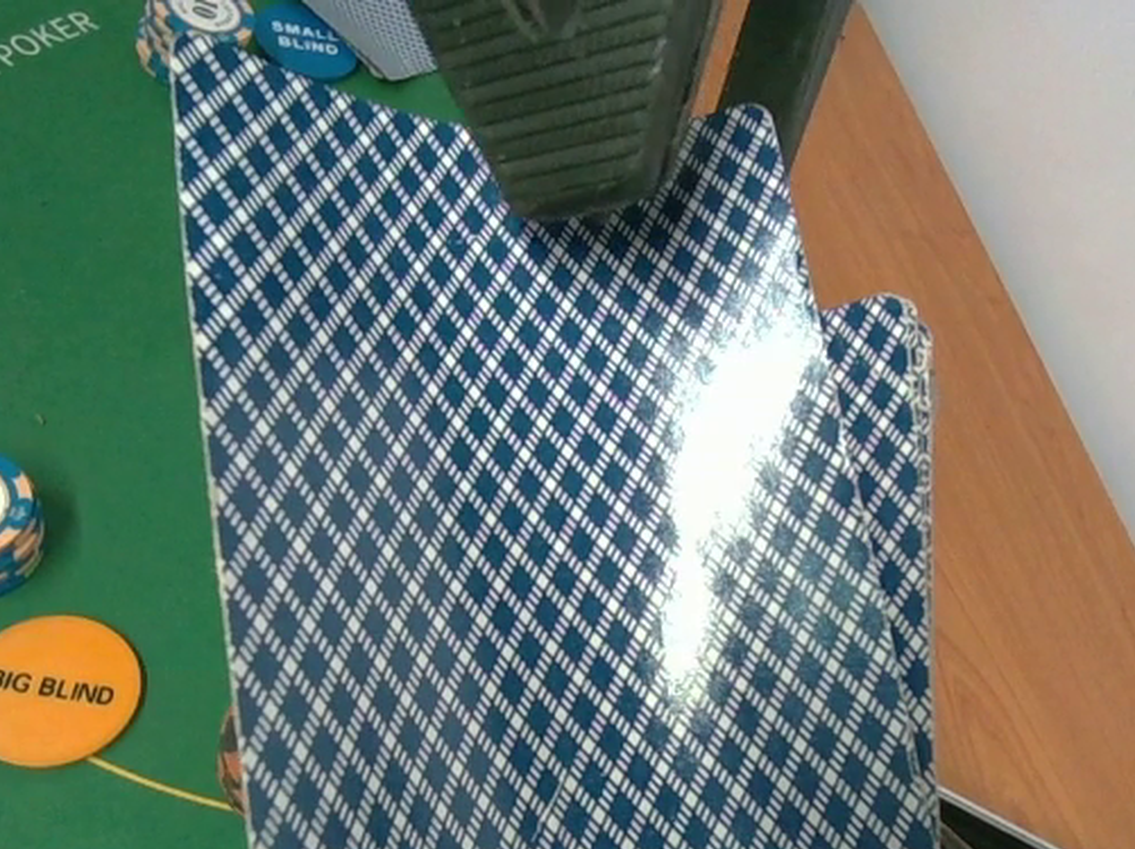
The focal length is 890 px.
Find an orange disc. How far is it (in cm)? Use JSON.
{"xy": [48, 691], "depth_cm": 27.9}
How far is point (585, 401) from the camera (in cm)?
8.3
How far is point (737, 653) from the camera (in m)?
0.078
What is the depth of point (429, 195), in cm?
8.3
